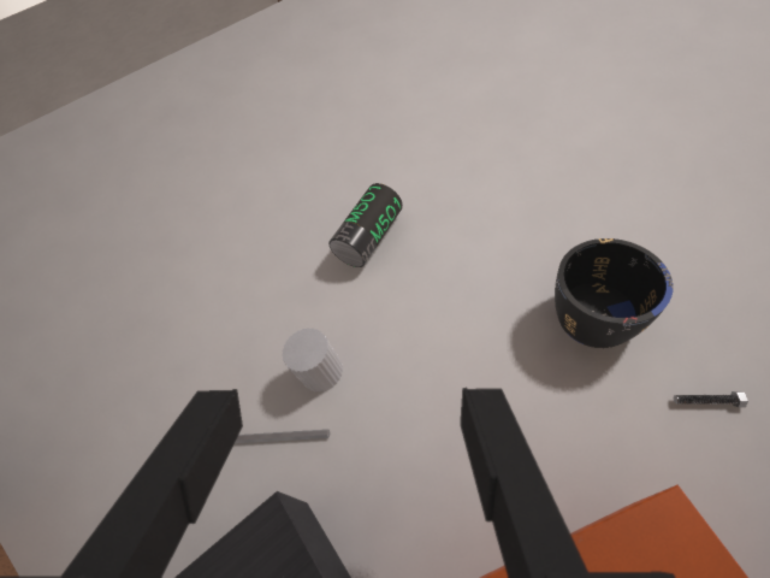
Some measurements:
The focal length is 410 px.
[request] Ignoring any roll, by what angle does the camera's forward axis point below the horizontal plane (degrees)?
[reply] 54
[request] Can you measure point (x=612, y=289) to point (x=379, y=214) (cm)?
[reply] 13.6
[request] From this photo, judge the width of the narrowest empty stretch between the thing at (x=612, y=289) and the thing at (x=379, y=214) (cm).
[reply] 10.5
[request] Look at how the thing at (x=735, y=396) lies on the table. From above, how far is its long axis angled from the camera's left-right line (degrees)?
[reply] 3
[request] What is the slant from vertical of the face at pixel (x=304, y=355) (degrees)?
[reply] 90
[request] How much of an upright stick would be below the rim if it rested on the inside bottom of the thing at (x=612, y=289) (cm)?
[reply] 2.9
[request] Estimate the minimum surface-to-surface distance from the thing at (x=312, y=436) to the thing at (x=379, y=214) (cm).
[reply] 9.8
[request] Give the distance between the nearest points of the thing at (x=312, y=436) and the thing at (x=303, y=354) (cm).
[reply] 2.0
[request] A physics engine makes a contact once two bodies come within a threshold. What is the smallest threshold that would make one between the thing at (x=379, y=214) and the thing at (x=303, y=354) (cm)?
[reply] 5.7
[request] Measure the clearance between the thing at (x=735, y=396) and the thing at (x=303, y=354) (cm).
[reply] 15.6
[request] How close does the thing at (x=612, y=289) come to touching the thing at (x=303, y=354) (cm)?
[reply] 11.2
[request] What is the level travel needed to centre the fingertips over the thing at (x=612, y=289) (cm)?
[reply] 12.6
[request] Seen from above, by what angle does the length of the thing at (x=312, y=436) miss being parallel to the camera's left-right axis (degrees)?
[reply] 1
